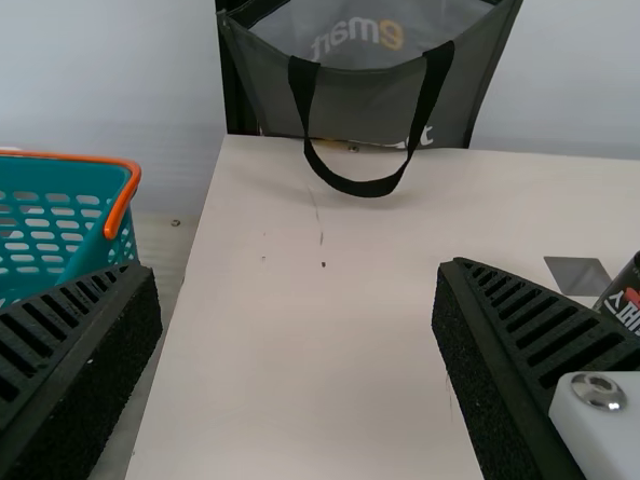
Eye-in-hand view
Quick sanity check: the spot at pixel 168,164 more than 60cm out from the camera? yes
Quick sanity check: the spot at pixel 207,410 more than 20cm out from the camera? yes
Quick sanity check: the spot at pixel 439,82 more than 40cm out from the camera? no
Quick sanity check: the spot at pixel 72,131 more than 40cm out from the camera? yes
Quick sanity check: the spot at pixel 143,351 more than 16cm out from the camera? no
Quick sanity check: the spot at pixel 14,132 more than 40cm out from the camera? yes
